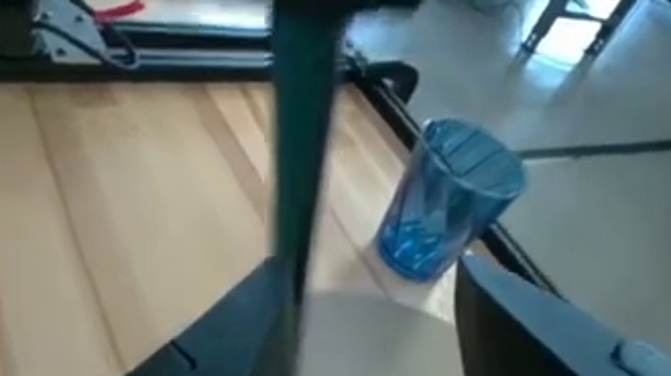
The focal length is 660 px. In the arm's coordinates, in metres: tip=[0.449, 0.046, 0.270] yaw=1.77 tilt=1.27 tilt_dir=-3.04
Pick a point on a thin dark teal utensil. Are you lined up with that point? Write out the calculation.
Thin dark teal utensil: pixel (295, 122)
Going straight down, the gripper lands: below the image
Error right in the image ~ -0.022 m
Error up in the image ~ 0.015 m
Image right, in the arm's axes = (cos(yaw), sin(yaw)) = (cos(1.77), sin(1.77)) = (-0.198, 0.980)
Image up, in the arm's axes = (-sin(yaw), cos(yaw)) = (-0.980, -0.198)
Move = error right * image right + error up * image up = -0.022 * (-0.198, 0.980) + 0.015 * (-0.980, -0.198) = (-0.010, -0.025) m
Goal = tip + move = (0.449, 0.046) + (-0.010, -0.025) = (0.439, 0.021) m
Distance to move = sqrt((-0.010)**2 + (-0.025)**2) = 0.027 m
Lined up (within 0.02 m)? 0.027 >= 0.02, so no
